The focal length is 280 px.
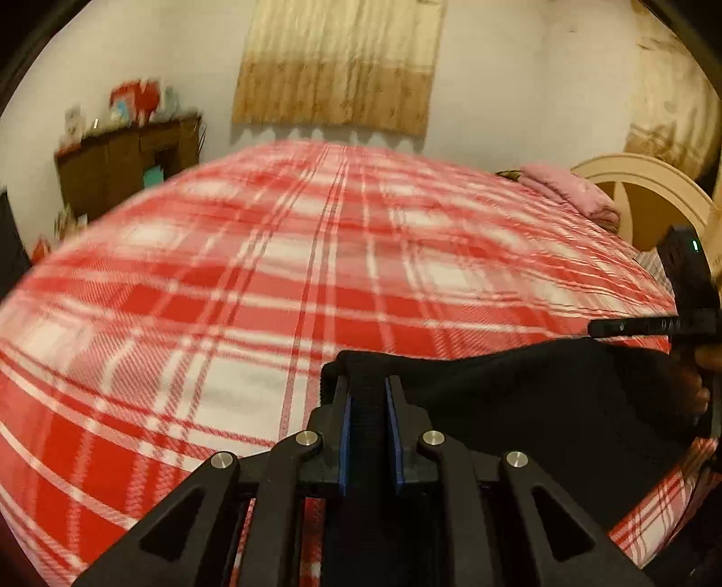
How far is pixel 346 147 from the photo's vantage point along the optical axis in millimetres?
1037

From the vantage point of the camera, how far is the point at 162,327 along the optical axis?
14.4cm

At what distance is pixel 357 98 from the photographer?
5.279 ft

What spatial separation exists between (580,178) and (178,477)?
1734 millimetres

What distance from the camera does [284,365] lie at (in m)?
0.15

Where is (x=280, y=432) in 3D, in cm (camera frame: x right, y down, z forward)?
(-4.0, 5.8, 12.1)

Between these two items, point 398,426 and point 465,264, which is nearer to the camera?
point 398,426

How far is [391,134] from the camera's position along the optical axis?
1.86 metres

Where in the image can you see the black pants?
[519, 398]

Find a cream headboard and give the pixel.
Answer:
(654, 190)

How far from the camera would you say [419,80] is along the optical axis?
1.52m

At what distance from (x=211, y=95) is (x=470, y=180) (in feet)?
7.11

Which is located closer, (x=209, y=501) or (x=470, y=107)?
(x=209, y=501)

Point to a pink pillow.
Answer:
[569, 190]

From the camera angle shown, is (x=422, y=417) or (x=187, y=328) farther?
(x=187, y=328)

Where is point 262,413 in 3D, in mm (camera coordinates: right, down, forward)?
(-50, 50, 126)

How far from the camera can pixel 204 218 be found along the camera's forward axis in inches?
10.73

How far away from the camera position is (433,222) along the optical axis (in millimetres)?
396

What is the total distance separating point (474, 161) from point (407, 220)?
7.023ft

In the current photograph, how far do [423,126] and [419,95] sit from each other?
0.26m
